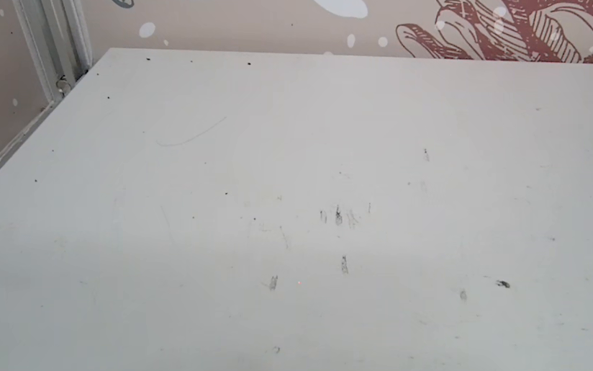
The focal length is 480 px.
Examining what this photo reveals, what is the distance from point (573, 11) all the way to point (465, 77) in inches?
4.75

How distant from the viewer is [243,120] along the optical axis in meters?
0.38

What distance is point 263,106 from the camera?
394mm

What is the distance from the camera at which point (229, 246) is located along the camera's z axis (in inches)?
11.04

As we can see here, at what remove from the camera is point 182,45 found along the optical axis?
48.8 centimetres

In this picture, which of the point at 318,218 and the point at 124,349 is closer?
the point at 124,349

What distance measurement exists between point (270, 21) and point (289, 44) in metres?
0.03

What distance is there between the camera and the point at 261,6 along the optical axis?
1.512ft

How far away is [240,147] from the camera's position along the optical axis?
0.35 metres

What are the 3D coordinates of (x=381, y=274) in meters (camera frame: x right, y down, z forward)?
(0.046, 0.045, 0.263)

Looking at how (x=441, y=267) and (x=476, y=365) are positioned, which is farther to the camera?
(x=441, y=267)

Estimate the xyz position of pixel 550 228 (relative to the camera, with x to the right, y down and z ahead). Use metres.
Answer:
(0.150, 0.023, 0.286)

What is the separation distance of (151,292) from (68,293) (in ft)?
0.14

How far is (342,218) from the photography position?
29.6cm

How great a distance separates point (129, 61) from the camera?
460mm

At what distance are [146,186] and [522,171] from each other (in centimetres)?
25.1

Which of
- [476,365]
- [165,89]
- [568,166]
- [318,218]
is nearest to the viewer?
[476,365]

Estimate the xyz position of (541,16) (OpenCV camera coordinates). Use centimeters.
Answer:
(22.7, -14.6, 44.1)

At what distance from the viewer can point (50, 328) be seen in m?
0.24

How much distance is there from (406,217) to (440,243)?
26 millimetres

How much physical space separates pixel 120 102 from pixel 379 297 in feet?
0.88

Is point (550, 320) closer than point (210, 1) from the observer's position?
Yes

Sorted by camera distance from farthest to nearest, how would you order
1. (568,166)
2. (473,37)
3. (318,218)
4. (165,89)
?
(473,37)
(165,89)
(568,166)
(318,218)
